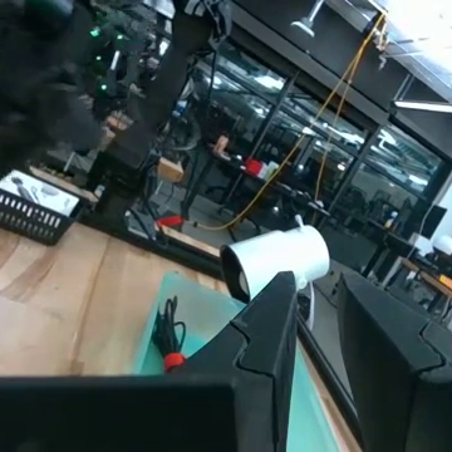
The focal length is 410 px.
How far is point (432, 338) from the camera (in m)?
0.070
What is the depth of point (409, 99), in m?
4.638
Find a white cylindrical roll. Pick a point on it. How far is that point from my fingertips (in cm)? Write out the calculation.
Where the fingertips would meet: pixel (325, 293), depth ≈ 10.9 cm
White cylindrical roll: pixel (276, 261), depth ≈ 61.8 cm
Forward = object depth − fingertip depth = 61.8 − 10.9 = 50.9 cm
Right of the fingertips ≈ -2.4 cm
Down from the fingertips ≈ 3.9 cm
Straight-line distance = √(forward² + right² + down²) = √(50.9² + (-2.4)² + 3.9²) = 51.1 cm
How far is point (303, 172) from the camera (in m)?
4.497
